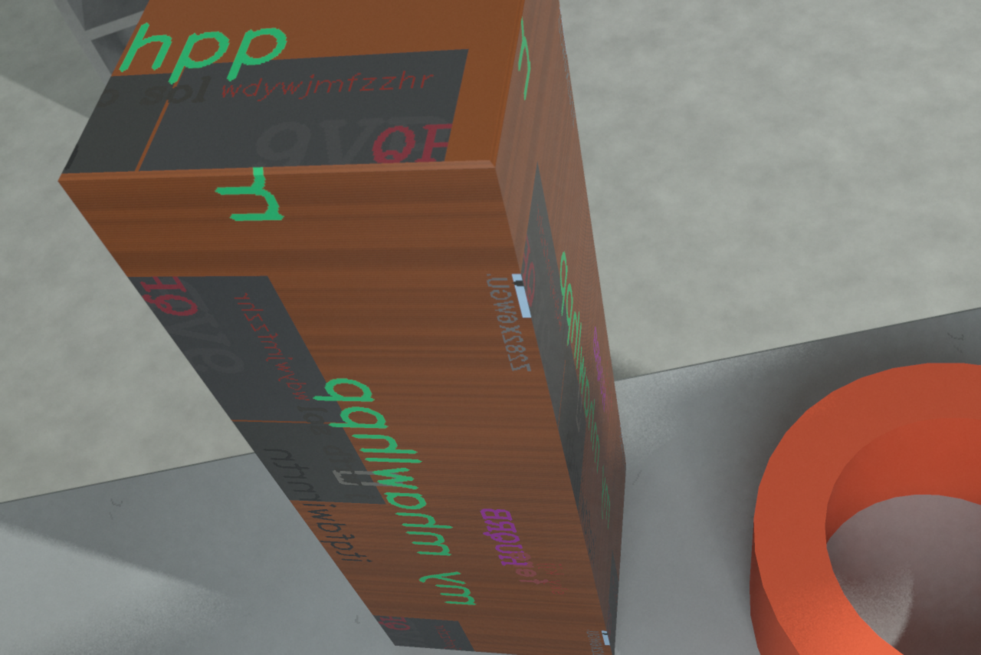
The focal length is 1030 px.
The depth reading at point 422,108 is 15.6 cm.
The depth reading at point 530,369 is 18.9 cm.
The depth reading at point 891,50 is 156.6 cm.
